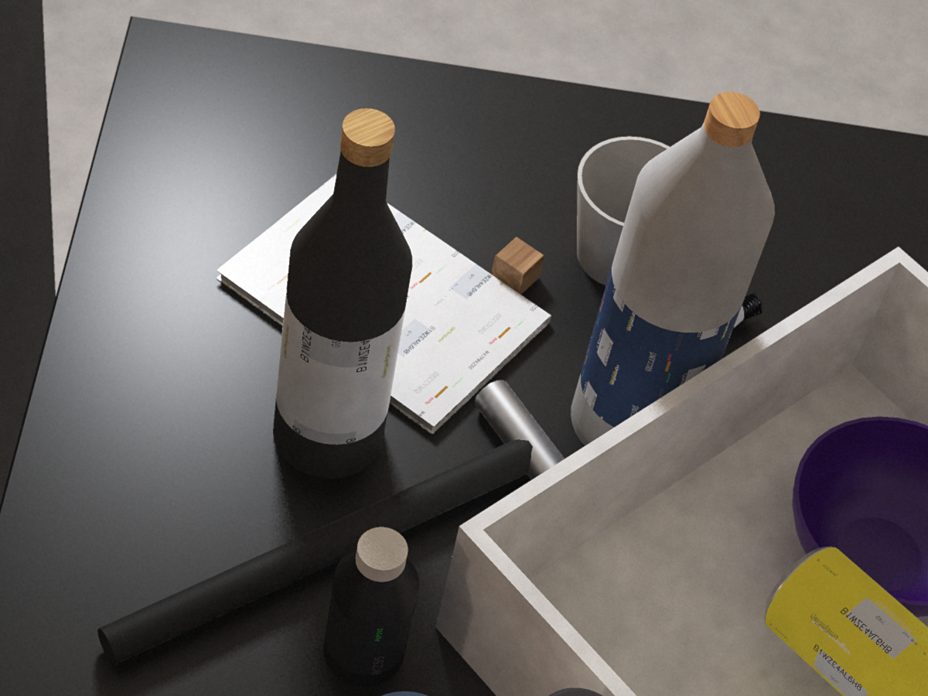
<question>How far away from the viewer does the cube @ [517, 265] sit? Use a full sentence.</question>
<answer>The distance from the camera to the cube @ [517, 265] is 1.47 m.</answer>
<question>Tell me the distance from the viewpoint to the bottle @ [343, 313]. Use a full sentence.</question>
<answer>The camera is separated from the bottle @ [343, 313] by 1.23 m.</answer>
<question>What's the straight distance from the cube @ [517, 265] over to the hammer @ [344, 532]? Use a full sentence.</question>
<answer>The actual distance between the cube @ [517, 265] and the hammer @ [344, 532] is close to 0.27 m.</answer>
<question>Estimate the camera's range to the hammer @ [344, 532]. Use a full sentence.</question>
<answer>The range from the camera to the hammer @ [344, 532] is 1.31 m.</answer>
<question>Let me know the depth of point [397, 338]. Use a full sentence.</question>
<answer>The scene depth at point [397, 338] is 1.28 m.</answer>
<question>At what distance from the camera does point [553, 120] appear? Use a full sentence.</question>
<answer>In this image, the depth of point [553, 120] is roughly 1.60 m.</answer>
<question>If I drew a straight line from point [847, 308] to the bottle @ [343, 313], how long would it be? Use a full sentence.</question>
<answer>distance from point [847, 308] to the bottle @ [343, 313] is roughly 0.37 m</answer>
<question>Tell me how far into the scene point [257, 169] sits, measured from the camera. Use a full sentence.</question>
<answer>The estimated depth of point [257, 169] from the camera is 1.53 m.</answer>
